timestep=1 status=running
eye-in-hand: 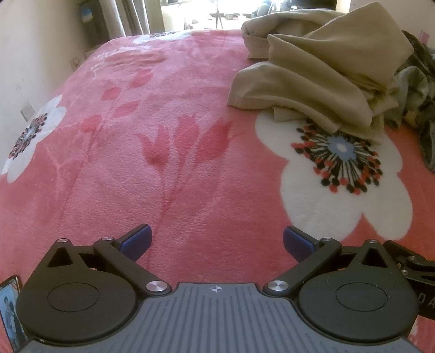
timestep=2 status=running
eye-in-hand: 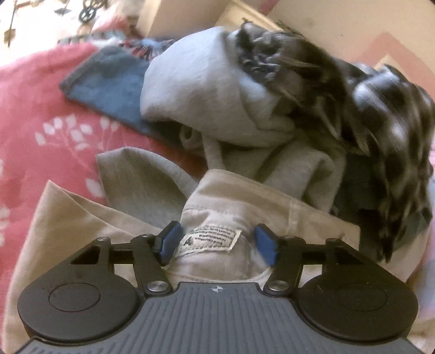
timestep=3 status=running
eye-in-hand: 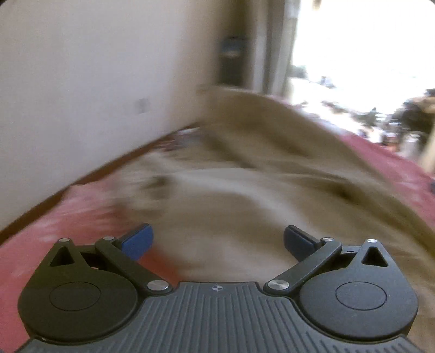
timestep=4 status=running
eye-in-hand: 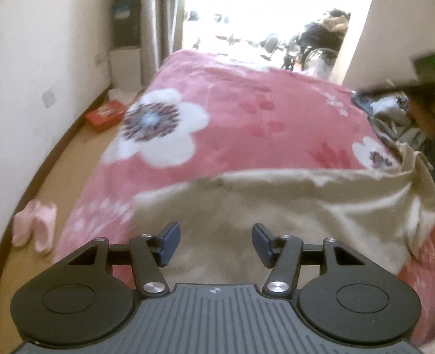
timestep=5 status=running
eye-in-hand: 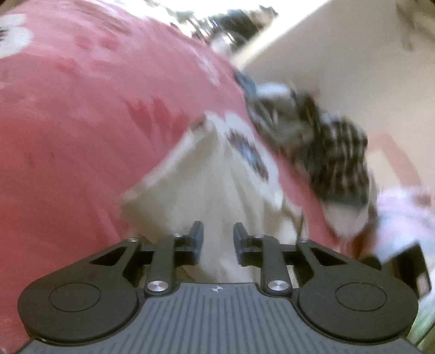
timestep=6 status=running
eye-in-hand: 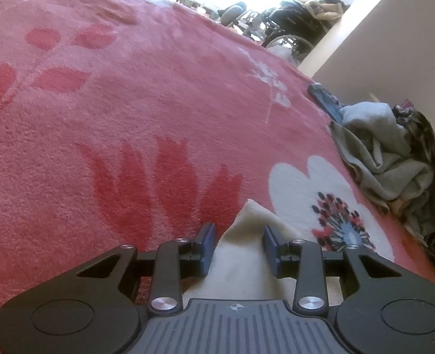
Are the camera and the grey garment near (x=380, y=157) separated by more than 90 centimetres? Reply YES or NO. NO
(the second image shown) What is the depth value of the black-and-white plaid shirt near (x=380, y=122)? Its depth is about 15.0 centimetres.
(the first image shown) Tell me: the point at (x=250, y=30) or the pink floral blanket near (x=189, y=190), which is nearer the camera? Should be the pink floral blanket near (x=189, y=190).
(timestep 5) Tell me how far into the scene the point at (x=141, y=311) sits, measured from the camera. It's roughly 4.8 centimetres from the lens.
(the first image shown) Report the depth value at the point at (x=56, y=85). 90.2 centimetres from the camera.
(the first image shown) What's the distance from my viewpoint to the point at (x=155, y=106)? About 29.3 centimetres.
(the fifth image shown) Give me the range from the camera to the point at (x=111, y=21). 32.2 centimetres.
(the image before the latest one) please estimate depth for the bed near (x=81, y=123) Roughly 19.0 centimetres from the viewpoint.
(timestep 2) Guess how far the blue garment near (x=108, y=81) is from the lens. 19.1 centimetres, roughly.
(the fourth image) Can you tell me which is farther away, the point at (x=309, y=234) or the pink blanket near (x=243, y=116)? That would be the pink blanket near (x=243, y=116).
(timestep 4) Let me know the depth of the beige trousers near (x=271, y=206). The camera is 25.0 centimetres from the beige trousers near (x=271, y=206).
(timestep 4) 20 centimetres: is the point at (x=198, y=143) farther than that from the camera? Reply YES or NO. YES
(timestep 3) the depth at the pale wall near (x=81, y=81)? 68.3 centimetres from the camera.
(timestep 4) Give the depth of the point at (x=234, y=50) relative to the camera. I'd estimate 222.8 centimetres.
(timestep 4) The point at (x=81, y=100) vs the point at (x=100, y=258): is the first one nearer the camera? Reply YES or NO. NO
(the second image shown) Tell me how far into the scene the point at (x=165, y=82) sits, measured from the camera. Its depth is about 17.2 centimetres.
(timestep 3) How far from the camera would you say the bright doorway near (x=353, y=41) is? Looks like 161.5 centimetres.
